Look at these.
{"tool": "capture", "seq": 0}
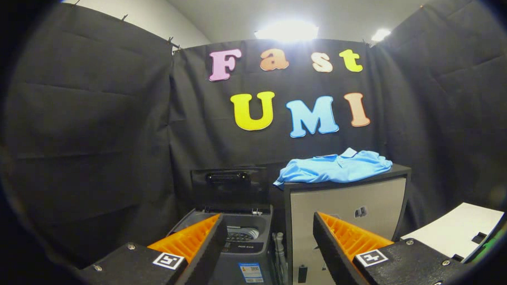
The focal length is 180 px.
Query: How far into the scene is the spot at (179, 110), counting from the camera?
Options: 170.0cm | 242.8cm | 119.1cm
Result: 119.1cm
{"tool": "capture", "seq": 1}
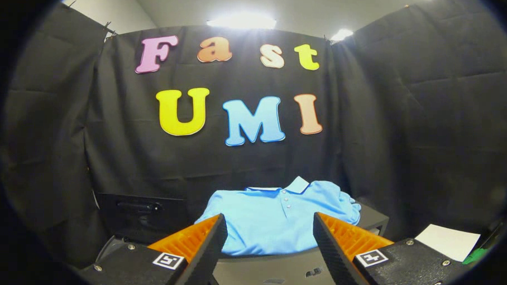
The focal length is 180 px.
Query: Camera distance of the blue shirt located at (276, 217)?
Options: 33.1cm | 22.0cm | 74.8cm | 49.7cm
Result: 33.1cm
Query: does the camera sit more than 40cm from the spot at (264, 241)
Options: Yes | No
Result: No
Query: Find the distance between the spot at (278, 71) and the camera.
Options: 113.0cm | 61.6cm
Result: 113.0cm
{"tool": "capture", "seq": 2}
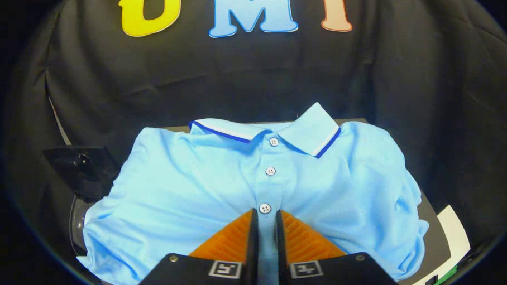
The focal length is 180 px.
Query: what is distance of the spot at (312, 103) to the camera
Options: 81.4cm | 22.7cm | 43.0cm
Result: 81.4cm
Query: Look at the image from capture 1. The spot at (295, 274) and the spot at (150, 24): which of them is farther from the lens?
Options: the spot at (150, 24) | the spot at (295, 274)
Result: the spot at (150, 24)
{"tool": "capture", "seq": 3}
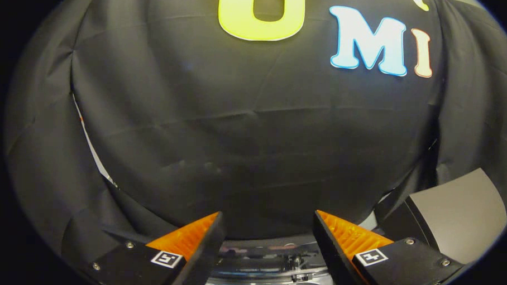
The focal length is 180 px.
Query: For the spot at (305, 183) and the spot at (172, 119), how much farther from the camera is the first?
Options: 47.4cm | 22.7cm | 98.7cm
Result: 22.7cm
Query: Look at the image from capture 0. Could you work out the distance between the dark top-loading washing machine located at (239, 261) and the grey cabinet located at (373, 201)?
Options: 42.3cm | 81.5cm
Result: 42.3cm
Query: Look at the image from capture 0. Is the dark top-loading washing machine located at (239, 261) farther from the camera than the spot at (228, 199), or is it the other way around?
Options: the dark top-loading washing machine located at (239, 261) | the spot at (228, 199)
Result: the spot at (228, 199)
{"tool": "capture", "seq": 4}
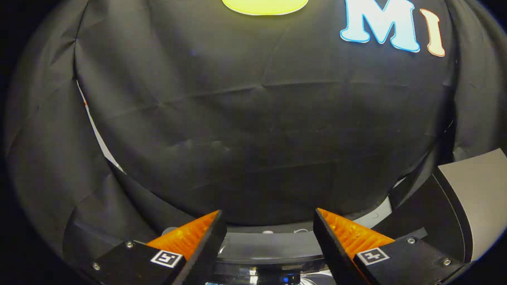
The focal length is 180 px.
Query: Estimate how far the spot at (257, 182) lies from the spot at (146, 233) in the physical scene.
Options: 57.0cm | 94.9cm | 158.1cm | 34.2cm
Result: 57.0cm
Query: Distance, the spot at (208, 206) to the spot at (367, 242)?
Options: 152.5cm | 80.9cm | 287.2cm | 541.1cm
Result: 80.9cm
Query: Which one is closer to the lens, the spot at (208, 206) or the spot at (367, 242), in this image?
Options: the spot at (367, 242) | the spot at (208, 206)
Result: the spot at (367, 242)
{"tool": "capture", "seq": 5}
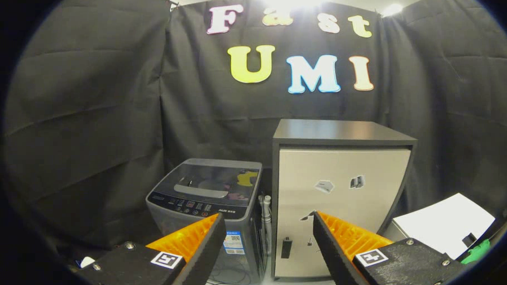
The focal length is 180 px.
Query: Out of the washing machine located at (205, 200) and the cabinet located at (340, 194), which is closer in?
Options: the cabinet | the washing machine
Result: the cabinet
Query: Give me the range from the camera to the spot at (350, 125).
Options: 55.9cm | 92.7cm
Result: 55.9cm
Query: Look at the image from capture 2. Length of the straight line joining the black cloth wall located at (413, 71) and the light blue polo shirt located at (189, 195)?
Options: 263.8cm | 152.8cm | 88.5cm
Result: 88.5cm
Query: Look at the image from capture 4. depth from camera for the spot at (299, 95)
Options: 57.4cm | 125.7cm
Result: 57.4cm
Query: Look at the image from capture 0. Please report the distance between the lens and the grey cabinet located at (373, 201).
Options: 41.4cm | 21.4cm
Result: 41.4cm
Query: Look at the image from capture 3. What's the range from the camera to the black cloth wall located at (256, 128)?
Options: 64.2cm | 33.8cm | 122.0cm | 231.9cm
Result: 64.2cm
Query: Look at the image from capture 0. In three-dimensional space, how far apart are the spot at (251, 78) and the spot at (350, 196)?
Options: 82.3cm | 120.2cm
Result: 120.2cm
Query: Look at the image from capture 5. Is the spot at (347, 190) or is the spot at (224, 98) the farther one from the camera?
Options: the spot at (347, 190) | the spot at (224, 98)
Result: the spot at (224, 98)
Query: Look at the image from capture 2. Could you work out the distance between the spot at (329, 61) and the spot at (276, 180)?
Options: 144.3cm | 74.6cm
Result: 74.6cm
